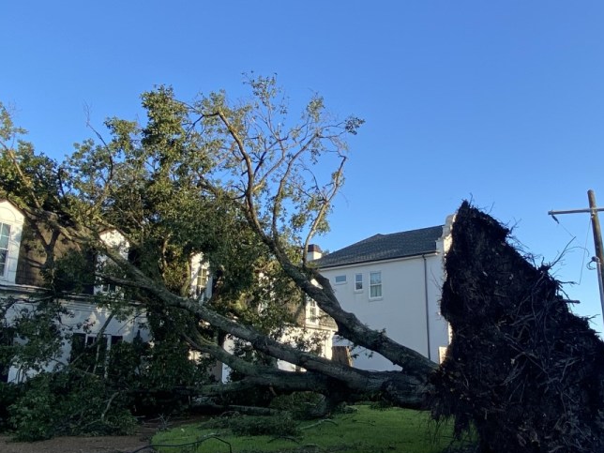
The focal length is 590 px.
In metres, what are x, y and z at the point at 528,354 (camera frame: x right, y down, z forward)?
(2.69, 1.53, 6.70)

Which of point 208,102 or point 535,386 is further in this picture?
point 208,102

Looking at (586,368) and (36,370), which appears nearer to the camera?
(586,368)

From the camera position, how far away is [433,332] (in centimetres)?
2821

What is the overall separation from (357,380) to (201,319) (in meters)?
5.06

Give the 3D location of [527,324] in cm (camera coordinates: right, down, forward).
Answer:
(278, 122, 698)

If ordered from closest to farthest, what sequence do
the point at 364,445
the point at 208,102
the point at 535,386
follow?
the point at 535,386 → the point at 364,445 → the point at 208,102

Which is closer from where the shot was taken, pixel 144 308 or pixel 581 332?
pixel 581 332

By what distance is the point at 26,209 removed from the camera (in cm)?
1654

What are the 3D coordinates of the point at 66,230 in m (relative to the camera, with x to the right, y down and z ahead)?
(-5.90, 0.11, 15.48)

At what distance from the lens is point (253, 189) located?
13.9 m

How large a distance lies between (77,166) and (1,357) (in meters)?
4.90

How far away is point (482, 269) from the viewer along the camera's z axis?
290 inches

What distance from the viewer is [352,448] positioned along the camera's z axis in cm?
976

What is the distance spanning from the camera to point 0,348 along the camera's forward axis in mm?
13730

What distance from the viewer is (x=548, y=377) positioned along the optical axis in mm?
6647

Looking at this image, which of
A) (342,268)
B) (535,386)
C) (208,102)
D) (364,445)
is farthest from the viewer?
(342,268)

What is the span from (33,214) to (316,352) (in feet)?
29.2

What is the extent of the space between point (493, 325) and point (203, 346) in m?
8.61

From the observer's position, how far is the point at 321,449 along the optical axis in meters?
9.54

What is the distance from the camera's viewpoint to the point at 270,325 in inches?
630

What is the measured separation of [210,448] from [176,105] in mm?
8786

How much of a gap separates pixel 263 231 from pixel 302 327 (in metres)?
4.47
